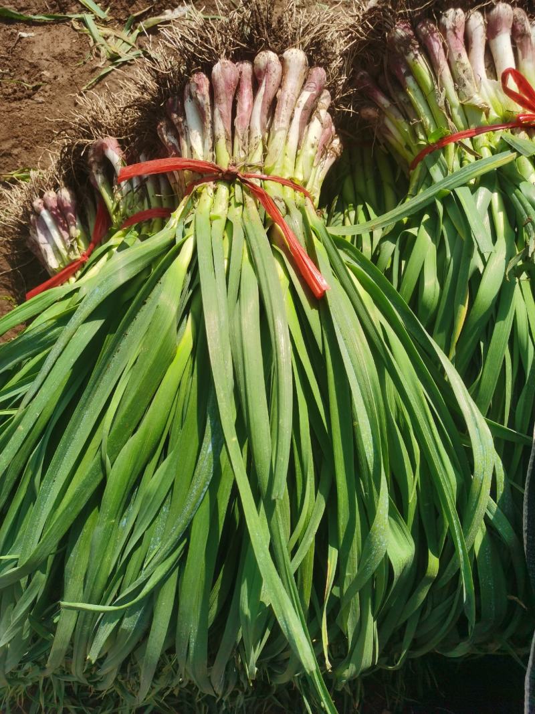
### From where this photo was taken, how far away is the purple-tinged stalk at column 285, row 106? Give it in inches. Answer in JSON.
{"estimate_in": 36.5}

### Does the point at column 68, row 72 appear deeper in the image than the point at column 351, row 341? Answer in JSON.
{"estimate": true}

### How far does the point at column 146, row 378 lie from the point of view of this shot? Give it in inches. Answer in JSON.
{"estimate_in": 32.0}

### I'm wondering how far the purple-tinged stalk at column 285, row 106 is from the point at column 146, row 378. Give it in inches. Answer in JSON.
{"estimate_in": 12.0}

